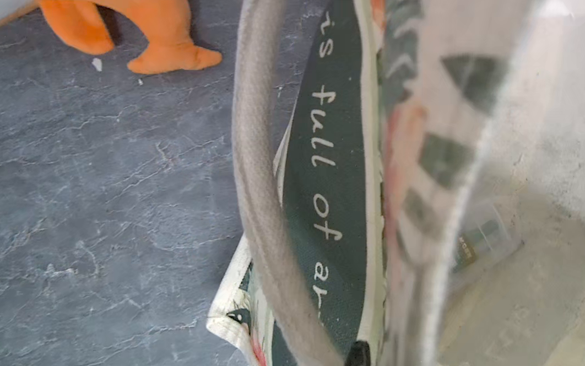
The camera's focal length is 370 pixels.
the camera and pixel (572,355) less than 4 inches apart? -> no
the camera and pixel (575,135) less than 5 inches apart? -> no
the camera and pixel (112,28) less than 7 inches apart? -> no
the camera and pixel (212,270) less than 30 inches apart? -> yes
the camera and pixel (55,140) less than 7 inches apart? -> no
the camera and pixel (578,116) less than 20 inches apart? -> yes
